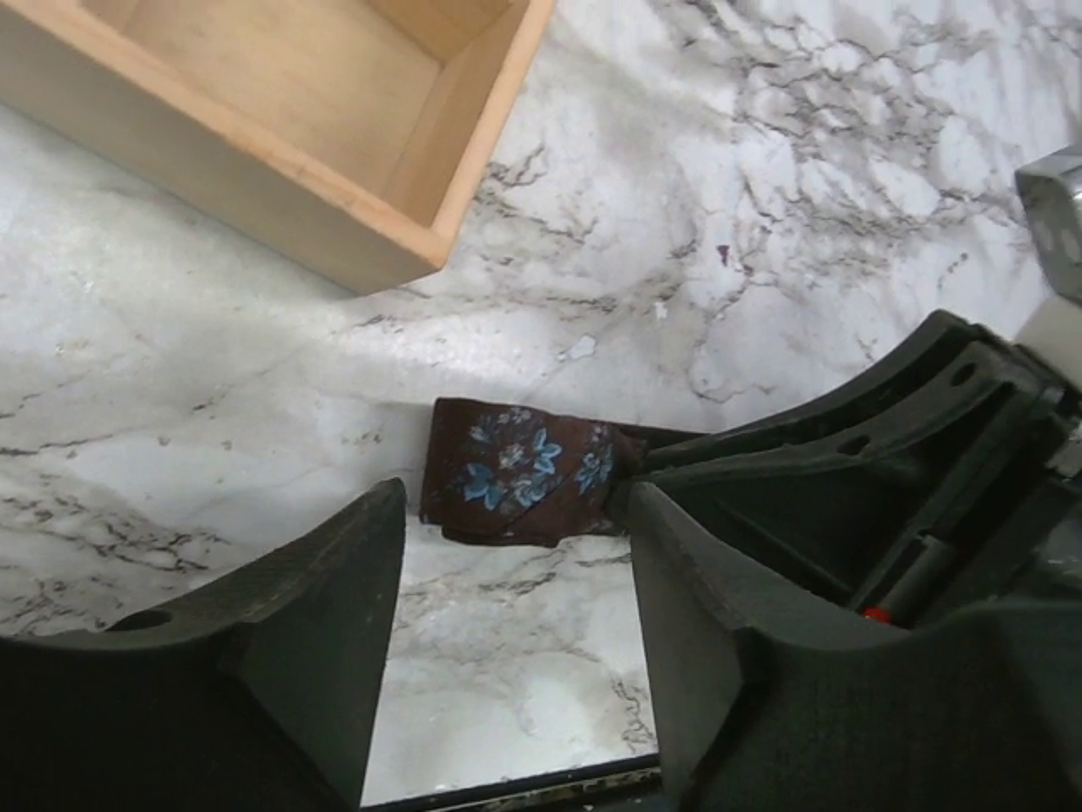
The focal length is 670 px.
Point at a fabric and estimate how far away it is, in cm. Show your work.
Position in the image: (516, 474)
Opposite edges: (523, 543), (542, 411)
Size in pixels = sqrt((542 - 523)^2 + (543 - 411)^2) = 133 px
Physical size ≈ 3.7 cm
Distance from the camera = focal length * physical size / size in pixels = 670 * 3.7 / 133 = 18.6 cm
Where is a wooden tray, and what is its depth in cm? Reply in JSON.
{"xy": [332, 127], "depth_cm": 18.4}
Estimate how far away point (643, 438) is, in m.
0.241
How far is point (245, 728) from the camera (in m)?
0.071
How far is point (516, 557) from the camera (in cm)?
22.6
